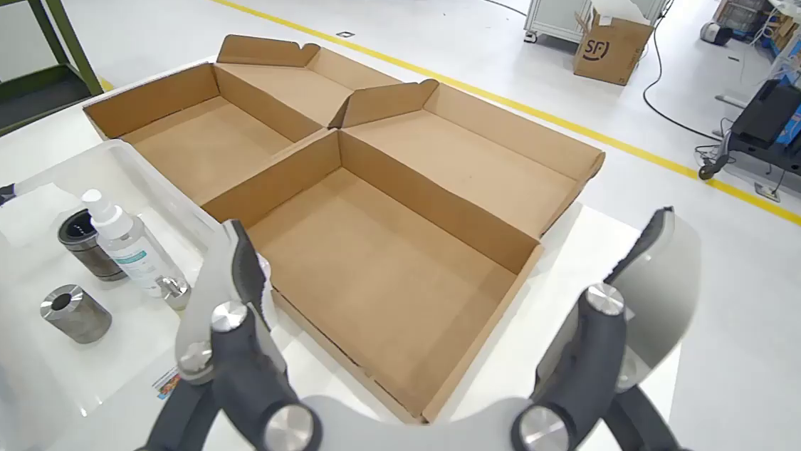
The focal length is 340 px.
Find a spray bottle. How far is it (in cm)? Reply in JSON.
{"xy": [125, 239], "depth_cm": 29.9}
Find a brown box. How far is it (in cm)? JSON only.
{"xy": [397, 211], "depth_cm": 47.4}
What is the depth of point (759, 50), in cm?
320.1
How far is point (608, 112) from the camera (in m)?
1.92
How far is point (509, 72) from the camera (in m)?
2.17
